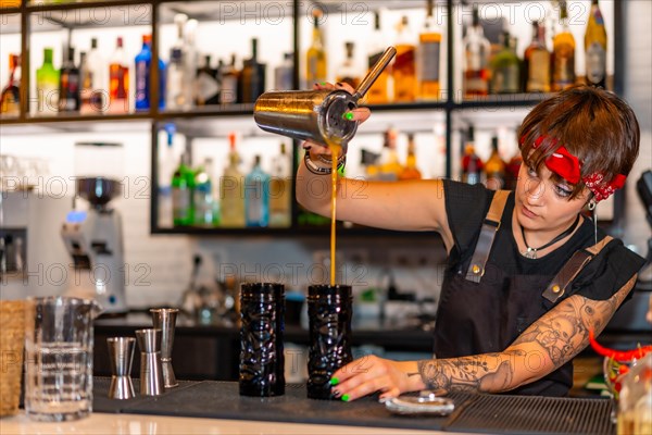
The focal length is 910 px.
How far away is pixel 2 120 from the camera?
3826mm

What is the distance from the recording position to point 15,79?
3984 millimetres

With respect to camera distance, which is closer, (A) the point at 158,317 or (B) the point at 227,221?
(A) the point at 158,317

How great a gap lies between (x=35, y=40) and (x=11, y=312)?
10.1 feet

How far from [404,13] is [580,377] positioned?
1.59m

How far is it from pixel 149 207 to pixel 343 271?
36.1 inches

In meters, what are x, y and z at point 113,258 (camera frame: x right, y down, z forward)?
(-0.85, 0.16, 3.63)

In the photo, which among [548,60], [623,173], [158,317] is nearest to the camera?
[158,317]

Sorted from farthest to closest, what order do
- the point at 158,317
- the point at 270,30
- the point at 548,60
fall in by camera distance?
the point at 270,30 → the point at 548,60 → the point at 158,317

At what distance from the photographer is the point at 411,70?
343 cm

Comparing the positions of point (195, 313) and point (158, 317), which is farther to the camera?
point (195, 313)

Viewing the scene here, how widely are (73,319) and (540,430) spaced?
0.68 m

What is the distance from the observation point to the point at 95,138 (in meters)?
4.10

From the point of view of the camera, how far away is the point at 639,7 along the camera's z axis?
353cm

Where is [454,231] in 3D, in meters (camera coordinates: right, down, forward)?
(0.30, 0.03, 2.10)

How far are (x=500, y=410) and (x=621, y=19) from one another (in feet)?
7.07

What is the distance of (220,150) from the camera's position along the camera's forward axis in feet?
12.8

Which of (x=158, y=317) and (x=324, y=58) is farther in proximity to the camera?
(x=324, y=58)

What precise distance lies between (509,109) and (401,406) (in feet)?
6.95

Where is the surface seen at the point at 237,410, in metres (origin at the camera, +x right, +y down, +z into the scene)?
(-0.13, 0.29, 1.38)

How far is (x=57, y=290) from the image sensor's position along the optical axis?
3898 millimetres

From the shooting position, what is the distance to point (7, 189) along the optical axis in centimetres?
374

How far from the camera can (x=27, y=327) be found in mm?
1326
